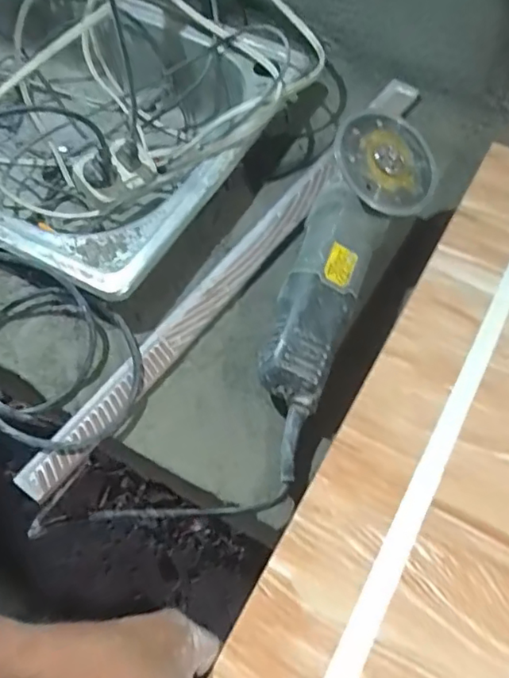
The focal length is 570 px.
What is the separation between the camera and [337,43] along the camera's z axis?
70.6cm

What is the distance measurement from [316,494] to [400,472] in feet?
0.208

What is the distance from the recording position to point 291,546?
1.240 feet

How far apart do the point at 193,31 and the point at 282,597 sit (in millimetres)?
628

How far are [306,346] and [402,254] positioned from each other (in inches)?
7.41

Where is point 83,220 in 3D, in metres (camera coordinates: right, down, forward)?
(-0.199, -0.138, 0.667)

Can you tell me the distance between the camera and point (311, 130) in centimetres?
65.1

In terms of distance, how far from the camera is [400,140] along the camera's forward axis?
510mm

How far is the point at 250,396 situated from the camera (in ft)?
1.615

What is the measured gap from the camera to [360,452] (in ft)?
1.357

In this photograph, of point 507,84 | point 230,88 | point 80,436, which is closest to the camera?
point 80,436

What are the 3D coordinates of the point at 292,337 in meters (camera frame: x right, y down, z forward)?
(0.030, -0.001, 0.449)

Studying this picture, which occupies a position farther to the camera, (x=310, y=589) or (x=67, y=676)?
(x=310, y=589)

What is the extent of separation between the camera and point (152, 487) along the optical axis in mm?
1341

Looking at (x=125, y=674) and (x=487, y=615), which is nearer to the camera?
(x=125, y=674)

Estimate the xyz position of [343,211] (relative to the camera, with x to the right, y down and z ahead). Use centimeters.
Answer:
(7.8, -11.2, 49.6)

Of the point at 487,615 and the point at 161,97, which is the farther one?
the point at 161,97

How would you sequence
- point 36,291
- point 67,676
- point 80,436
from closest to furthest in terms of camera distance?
1. point 67,676
2. point 80,436
3. point 36,291

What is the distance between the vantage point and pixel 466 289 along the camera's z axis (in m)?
0.491

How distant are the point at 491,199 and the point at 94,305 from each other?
1.272ft

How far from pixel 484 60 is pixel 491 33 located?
0.098ft

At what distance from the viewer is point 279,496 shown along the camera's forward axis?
16.77 inches
